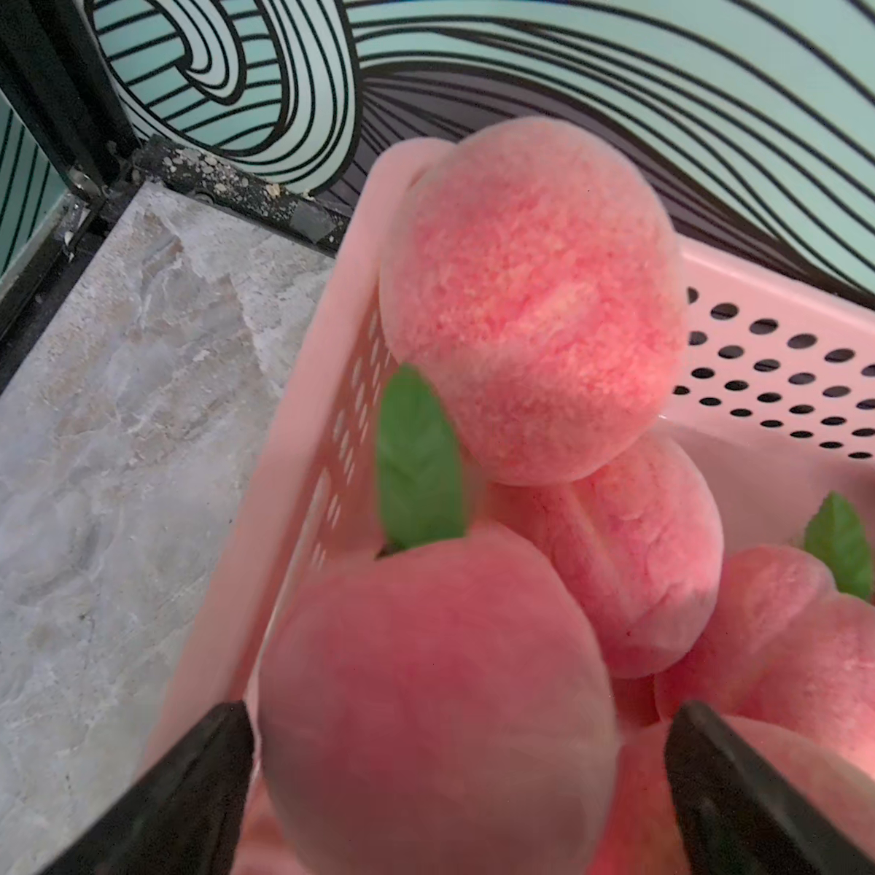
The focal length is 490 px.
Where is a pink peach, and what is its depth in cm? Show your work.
Location: (533, 302)
Edges: (440, 162), (643, 430)
Size in pixels = sqrt((643 - 440)^2 + (430 - 162)^2) = 336 px
Physical size ≈ 7.0 cm
Depth = focal length * physical size / size in pixels = 490 * 7.0 / 336 = 10.2 cm
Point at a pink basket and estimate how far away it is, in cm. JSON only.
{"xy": [820, 399], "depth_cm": 18.8}
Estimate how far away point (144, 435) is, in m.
0.186
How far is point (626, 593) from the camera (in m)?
0.129
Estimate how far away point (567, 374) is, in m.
0.099
